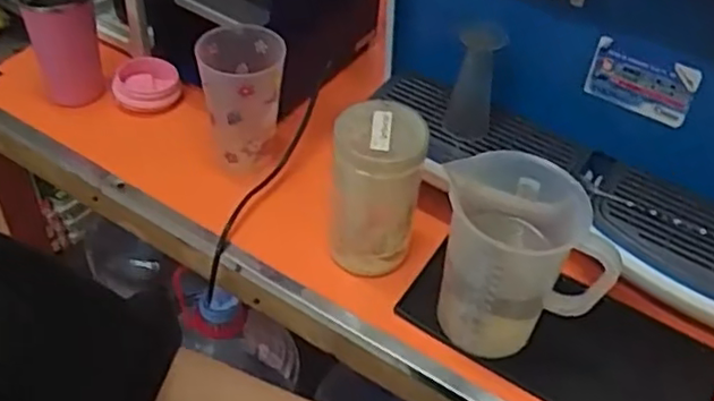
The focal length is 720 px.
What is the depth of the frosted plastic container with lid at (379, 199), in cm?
72.3
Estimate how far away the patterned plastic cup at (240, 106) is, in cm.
82.1
